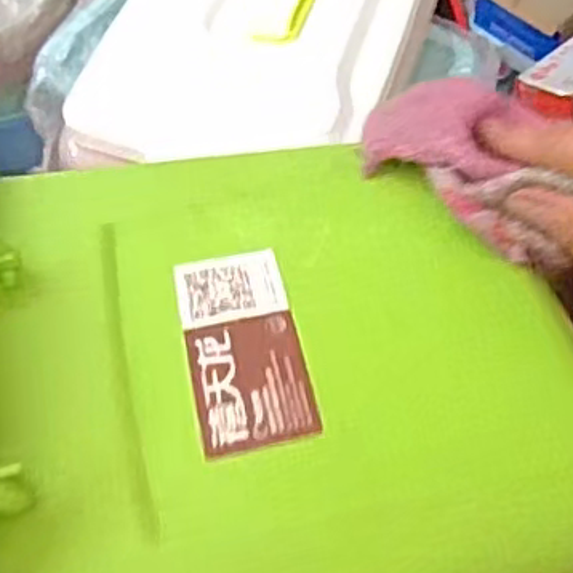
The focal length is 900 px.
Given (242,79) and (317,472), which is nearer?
(317,472)

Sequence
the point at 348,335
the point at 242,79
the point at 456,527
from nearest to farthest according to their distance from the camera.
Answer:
the point at 456,527 < the point at 348,335 < the point at 242,79

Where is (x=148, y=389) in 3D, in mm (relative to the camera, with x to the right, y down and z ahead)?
(-42, 31, 300)

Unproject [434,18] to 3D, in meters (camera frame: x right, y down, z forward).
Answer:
(0.153, -0.278, 0.899)

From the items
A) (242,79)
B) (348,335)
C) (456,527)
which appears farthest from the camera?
(242,79)

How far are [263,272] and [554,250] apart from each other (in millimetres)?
106

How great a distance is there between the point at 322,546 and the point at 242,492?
0.028 meters

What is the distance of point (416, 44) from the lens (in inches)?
33.44

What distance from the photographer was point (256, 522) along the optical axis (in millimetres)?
278

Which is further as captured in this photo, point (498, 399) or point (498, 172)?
point (498, 172)

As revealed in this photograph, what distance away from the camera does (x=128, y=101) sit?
2.654 feet

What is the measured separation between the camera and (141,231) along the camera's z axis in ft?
1.154

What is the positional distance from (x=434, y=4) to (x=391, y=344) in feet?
2.235

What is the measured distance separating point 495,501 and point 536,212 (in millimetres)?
103

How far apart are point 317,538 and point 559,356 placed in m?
0.098

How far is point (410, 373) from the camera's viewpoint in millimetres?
305

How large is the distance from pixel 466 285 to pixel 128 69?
56.7 centimetres

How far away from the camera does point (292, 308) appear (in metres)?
0.321

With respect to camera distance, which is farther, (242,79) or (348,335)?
(242,79)

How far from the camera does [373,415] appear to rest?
0.295 m

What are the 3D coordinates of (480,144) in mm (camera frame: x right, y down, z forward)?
(76, -55, 342)

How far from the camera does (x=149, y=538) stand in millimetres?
272

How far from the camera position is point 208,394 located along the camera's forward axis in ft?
0.980
